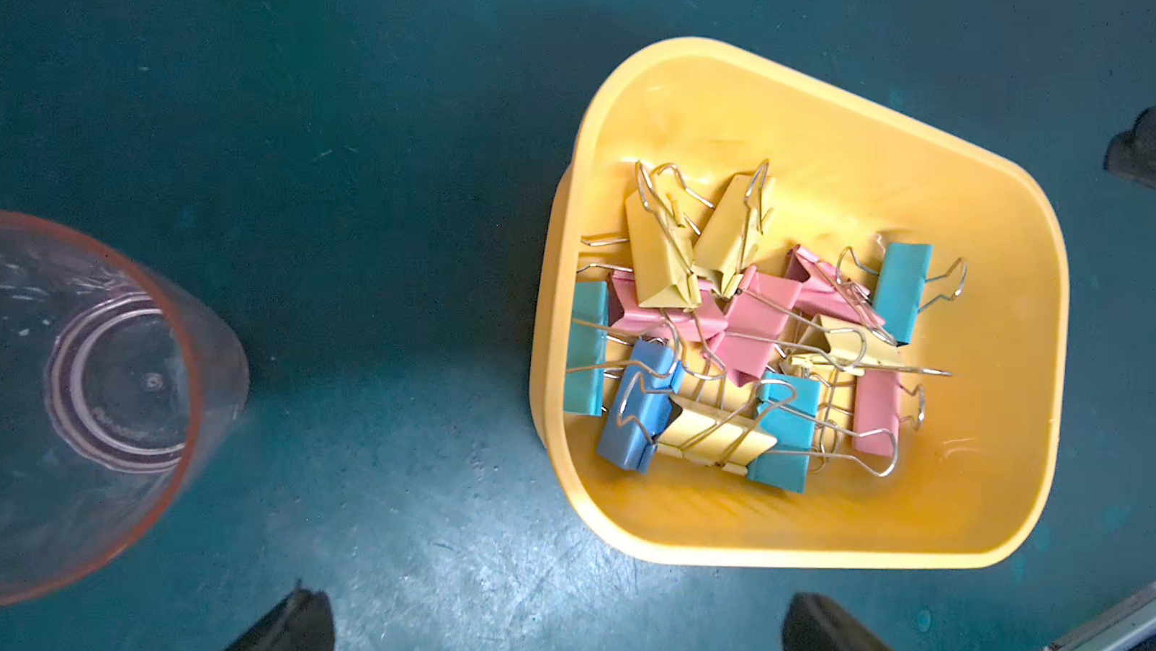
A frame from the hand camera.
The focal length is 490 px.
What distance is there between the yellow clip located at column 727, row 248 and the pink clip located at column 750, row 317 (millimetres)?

32 millimetres

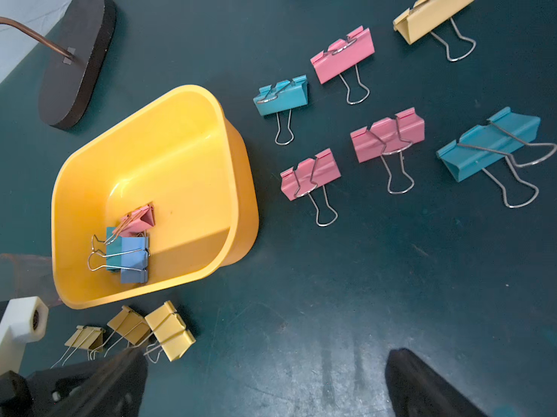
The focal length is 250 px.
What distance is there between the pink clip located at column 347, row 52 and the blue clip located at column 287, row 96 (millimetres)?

63 millimetres

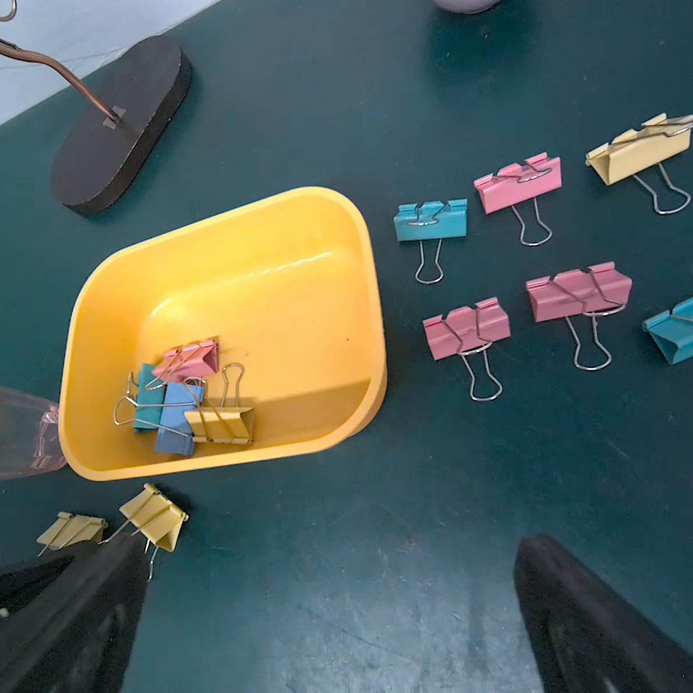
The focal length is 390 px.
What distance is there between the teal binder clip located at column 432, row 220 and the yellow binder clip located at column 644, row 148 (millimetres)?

139 millimetres

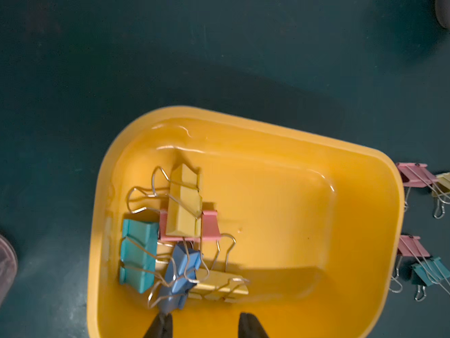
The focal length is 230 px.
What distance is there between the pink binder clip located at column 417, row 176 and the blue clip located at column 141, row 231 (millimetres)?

321 millimetres

